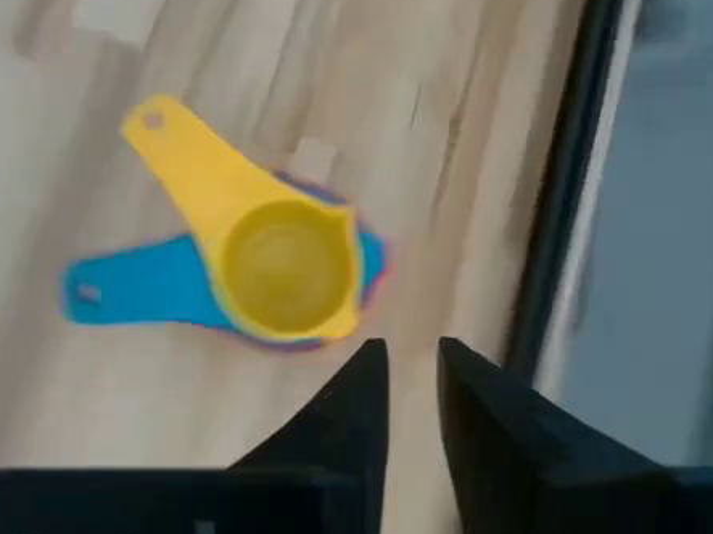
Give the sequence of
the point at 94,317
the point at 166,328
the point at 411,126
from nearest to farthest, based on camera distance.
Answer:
the point at 94,317 → the point at 166,328 → the point at 411,126

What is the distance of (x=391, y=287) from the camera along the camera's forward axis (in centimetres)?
31.2

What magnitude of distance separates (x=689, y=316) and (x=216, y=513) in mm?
1354

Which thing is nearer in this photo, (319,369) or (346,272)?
(346,272)

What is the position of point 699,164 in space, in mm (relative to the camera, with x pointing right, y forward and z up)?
(795, 1184, 237)

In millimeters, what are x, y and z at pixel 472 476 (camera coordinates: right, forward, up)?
(18, 81, -33)

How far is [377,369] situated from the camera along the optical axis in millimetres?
88

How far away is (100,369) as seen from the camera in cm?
27.8

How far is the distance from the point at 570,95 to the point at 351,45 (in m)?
0.146

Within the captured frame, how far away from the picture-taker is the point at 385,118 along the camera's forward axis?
318 mm

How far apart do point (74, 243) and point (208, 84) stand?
0.377ft

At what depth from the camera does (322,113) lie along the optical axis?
0.311 metres

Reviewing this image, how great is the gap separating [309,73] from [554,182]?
167 millimetres

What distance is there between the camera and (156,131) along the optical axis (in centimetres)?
23.8

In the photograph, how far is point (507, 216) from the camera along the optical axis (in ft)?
1.081

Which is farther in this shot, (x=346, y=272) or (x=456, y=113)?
(x=456, y=113)

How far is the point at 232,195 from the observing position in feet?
0.758

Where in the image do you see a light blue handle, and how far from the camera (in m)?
(123, 287), 0.228 m
